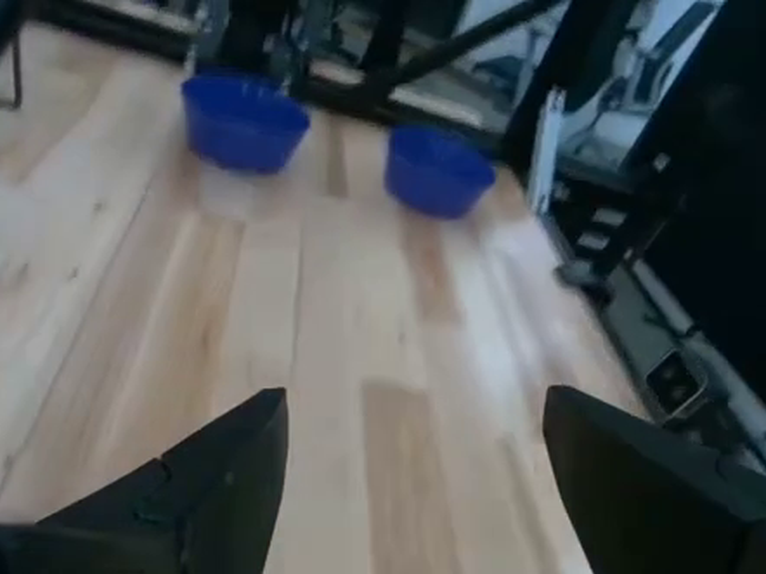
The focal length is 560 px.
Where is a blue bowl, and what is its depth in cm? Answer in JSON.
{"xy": [246, 101], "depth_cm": 55.4}
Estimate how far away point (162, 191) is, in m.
0.439
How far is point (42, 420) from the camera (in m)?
0.262
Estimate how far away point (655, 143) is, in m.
0.813
